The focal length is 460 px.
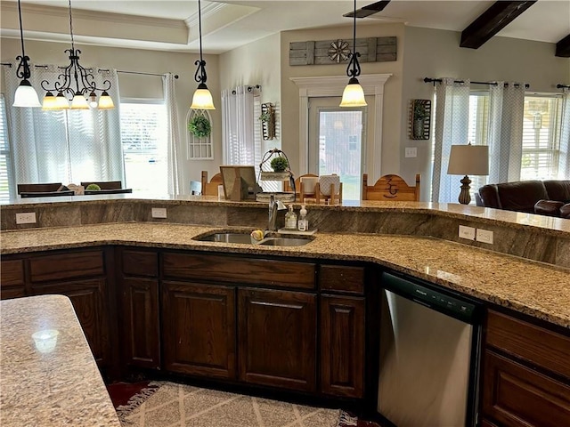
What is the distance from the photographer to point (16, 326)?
1.28m

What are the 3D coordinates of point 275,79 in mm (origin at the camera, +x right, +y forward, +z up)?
(-117, 5734, 1675)

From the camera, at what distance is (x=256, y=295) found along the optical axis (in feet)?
8.29

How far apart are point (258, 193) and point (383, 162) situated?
9.21 ft

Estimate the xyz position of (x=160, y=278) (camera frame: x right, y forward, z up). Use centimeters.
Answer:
(-73, 270, -38)

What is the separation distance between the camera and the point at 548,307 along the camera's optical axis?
1.56 meters

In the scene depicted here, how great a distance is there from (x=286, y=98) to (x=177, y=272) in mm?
3525

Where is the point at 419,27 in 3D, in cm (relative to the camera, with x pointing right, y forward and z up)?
(158, 540, 220)

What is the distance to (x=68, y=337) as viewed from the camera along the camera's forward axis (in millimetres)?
1200

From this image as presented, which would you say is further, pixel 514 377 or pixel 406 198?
pixel 406 198

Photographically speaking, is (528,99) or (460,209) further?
(528,99)

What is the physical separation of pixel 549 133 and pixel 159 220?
599cm

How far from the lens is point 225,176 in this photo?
10.5 feet

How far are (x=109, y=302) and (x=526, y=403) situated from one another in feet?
7.35

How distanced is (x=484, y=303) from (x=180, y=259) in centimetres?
163

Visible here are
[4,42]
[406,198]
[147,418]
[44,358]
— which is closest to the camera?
[44,358]

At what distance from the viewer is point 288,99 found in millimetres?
5645

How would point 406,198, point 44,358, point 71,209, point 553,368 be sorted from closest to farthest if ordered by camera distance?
point 44,358 → point 553,368 → point 71,209 → point 406,198

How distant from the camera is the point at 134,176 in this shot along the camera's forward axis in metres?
6.67

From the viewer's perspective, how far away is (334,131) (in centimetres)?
568

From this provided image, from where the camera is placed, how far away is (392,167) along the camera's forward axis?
5.53 m

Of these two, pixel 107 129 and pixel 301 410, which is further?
pixel 107 129

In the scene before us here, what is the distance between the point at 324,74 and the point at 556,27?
3.22 meters
